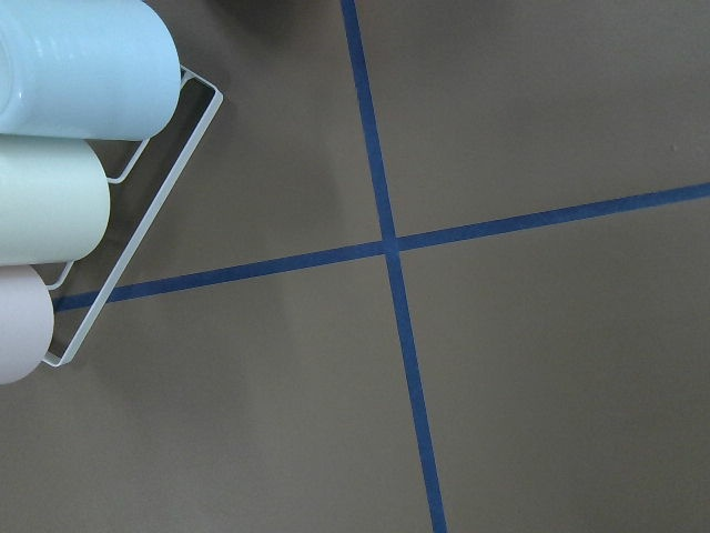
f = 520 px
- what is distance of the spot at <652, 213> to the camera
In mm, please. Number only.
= 361
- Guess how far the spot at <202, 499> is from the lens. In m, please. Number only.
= 0.375
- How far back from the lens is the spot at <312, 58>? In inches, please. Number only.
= 14.4
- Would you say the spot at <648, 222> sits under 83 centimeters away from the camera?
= Yes
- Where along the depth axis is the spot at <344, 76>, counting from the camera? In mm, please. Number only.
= 364
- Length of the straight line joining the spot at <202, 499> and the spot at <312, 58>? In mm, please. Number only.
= 326
